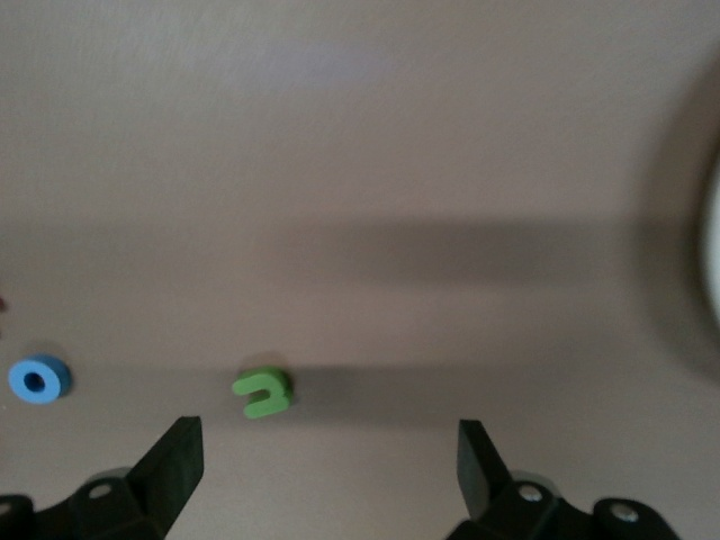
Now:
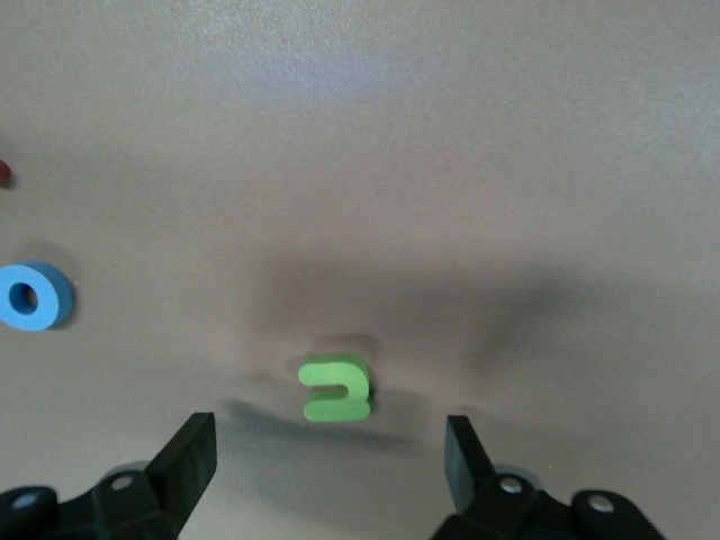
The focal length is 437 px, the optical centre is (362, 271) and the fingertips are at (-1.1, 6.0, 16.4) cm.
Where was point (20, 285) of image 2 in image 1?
[30, 374]
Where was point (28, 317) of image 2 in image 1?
[41, 394]
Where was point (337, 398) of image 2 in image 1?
[264, 398]
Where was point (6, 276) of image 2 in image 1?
[18, 370]
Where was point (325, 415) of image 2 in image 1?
[260, 412]
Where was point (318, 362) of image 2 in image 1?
[243, 378]
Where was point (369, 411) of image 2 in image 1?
[289, 403]
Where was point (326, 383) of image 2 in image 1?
[253, 390]
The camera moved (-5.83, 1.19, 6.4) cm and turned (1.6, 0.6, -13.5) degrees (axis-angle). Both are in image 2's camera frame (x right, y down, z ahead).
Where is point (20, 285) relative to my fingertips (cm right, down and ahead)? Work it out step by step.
In image 1: (30, 374)
Lens distortion: small
Without the rotation = (30, 374) rotated by (-1.6, -0.6, 13.5) degrees = (5, 306)
Shift in y = 306 − 285 = 21 px
Pixels from centre = 306 − 271 = 35 px
Depth = (focal length × move down − pixels from centre × move ahead) / shift = (437 × 1.19 − 35 × 6.4) / 21 = (520.03 − 224) / 21 = 296.03 / 21 = 14.1 cm
Right of the camera ≈ -11.2 cm
Down from the camera ≈ 0.4 cm
Offset = (right, down, depth) − fingertips = (-11.2, 0.4, 14.1) − (-1.1, 6.0, 16.4) = (-10.1, -5.6, -2.3) cm
Between the fingers? no
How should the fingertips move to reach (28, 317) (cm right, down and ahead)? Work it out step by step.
In image 1: (41, 394)
Lens distortion: small, but the shift is too small to rely on once the turn is undone
Estimated depth ≈ 15.0 cm
Right of the camera = (x − centre x) × depth / focal length = (28 − 362) × 15.0 / 437 = -11.5 cm
Down from the camera = (y − centre y) × depth / focal length = (317 − 271) × 15.0 / 437 = 1.6 cm
Offset = (right, down, depth) − fingertips = (-11.5, 1.6, 15.0) − (-1.1, 6.0, 16.4) = (-10.4, -4.4, -1.4) cm
Between the fingers? no
